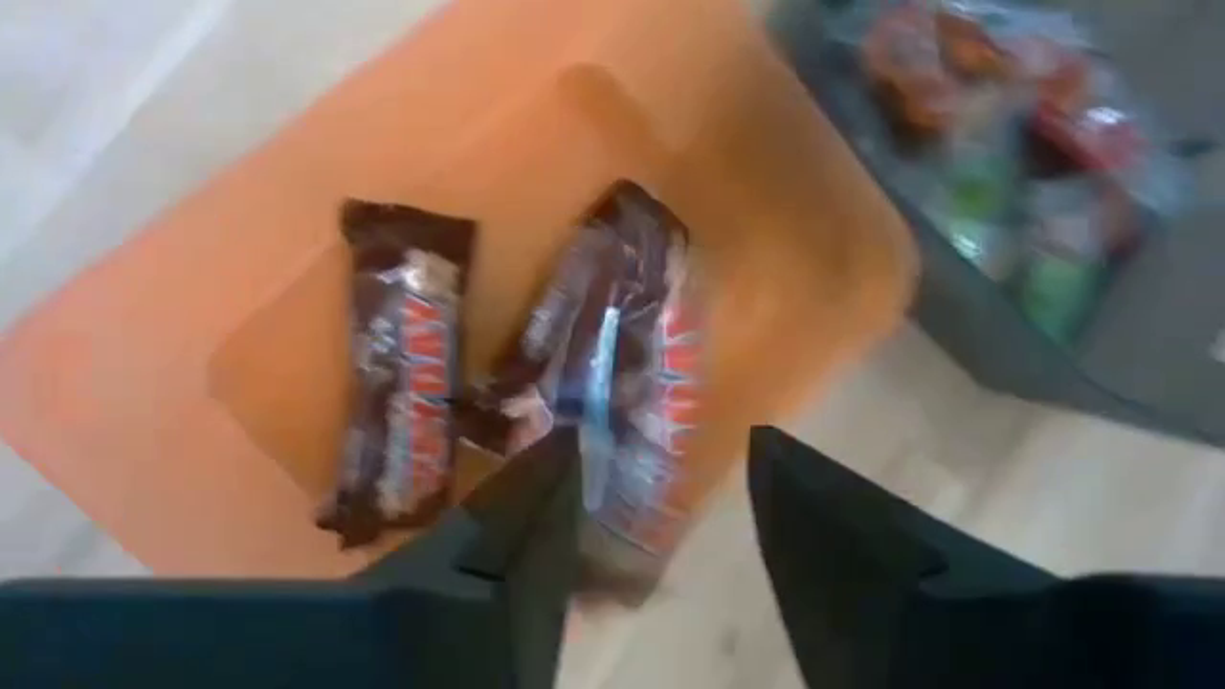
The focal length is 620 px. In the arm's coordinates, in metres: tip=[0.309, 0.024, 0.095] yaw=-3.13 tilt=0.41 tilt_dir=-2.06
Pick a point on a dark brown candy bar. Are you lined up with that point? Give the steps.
Dark brown candy bar: pixel (410, 245)
Where the gripper would land: (601, 418)
Offset right in the picture ≈ -0.054 m
Offset up in the picture ≈ 0.051 m
Picture right, in the arm's axes = (cos(yaw), sin(yaw)) = (cos(-3.13), sin(-3.13)) = (-1.000, -0.012)
Picture up, in the arm's axes = (-sin(yaw), cos(yaw)) = (0.012, -1.000)
Move = offset right × picture right + offset up × picture up = -0.054 × (-1.000, -0.012) + 0.051 × (0.012, -1.000) = (0.055, -0.050) m
New position = tip + move = (0.309, 0.024) + (0.055, -0.050) = (0.364, -0.026) m
Length of the move = √(0.055² + (-0.050)²) = 0.074 m
Lined up (within 0.02 m)? 0.074 ≥ 0.02, so no
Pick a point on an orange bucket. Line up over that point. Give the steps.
Orange bucket: pixel (538, 98)
Where the gripper would land: (601, 418)
Offset right in the picture ≈ -0.016 m
Offset up in the picture ≈ 0.105 m
Picture right, in the arm's axes = (cos(yaw), sin(yaw)) = (cos(-3.13), sin(-3.13)) = (-1.000, -0.012)
Picture up, in the arm's axes = (-sin(yaw), cos(yaw)) = (0.012, -1.000)
Move = offset right × picture right + offset up × picture up = -0.016 × (-1.000, -0.012) + 0.105 × (0.012, -1.000) = (0.017, -0.105) m
New position = tip + move = (0.309, 0.024) + (0.017, -0.105) = (0.326, -0.081) m
Length of the move = √(0.017² + (-0.105)²) = 0.106 m
Lined up before the move (within 0.02 m)? 0.106 ≥ 0.02, so no
